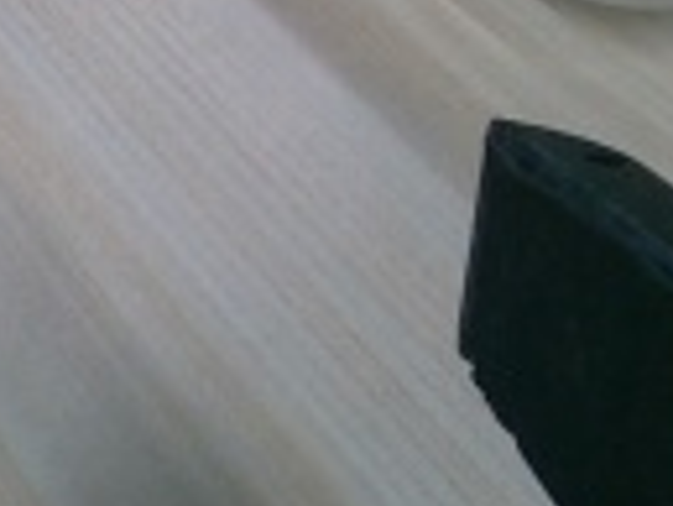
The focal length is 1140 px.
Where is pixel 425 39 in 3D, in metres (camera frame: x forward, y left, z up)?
(0.171, -0.012, 0.031)

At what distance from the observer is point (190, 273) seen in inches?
6.01

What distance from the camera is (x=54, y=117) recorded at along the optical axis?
15.9 cm

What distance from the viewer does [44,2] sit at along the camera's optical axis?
166 millimetres

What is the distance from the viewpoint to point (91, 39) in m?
0.164

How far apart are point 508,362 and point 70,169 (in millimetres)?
78

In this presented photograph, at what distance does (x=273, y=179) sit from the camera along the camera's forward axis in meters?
0.160

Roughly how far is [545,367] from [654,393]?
12 millimetres

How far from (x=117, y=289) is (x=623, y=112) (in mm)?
74

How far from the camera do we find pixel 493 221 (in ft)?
0.323

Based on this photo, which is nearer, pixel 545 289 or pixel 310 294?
pixel 545 289

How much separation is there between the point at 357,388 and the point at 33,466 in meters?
0.041

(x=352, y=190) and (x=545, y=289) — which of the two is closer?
(x=545, y=289)

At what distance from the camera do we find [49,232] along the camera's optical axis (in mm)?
152

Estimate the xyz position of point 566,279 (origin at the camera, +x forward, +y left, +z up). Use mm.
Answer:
(91, -16, -2)

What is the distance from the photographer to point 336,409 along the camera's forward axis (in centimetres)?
14.9

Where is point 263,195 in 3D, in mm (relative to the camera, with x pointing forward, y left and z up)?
(158, 10, 8)

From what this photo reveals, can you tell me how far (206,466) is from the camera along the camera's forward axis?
5.65 inches
